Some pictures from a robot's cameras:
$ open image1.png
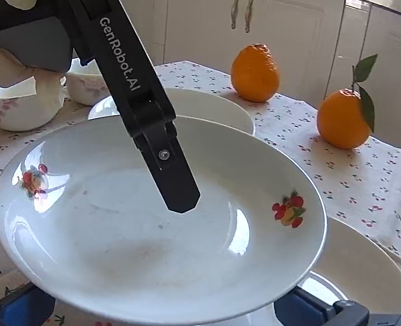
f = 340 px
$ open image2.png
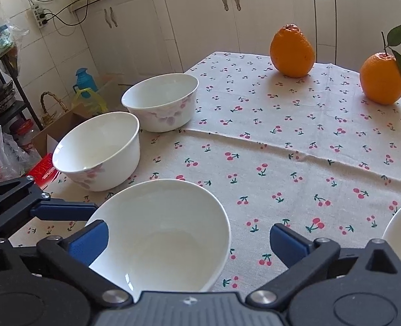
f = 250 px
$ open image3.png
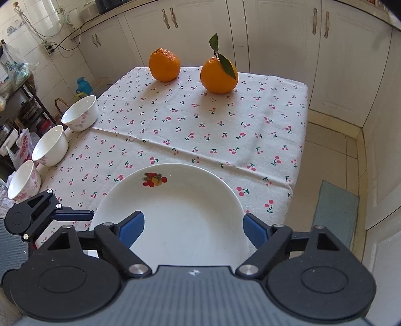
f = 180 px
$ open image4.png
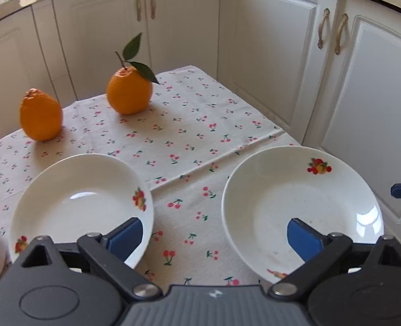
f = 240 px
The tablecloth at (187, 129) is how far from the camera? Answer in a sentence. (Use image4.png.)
The distance between the camera and the tablecloth at (187, 129) comes out to 374 mm.
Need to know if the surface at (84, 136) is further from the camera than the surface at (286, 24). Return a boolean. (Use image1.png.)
False
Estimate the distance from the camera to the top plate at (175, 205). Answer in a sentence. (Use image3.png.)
The picture puts the top plate at (175, 205) at a depth of 220 mm.
